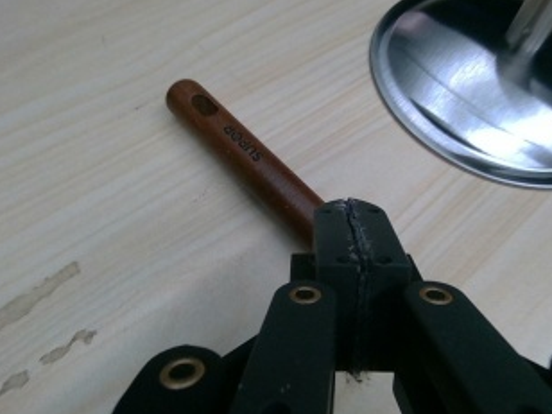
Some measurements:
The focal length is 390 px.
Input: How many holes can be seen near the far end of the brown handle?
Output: One.
Input: How much further away from here is point (405,52) than the brown handle at (241,158)?
Output: 4.0 cm
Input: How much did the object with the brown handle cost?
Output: Can't tell from the photo.
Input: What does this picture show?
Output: A black gripper is over a pale wood-grain surface by a brown handle with lettering on it, with a shiny round metal object at the upper right.
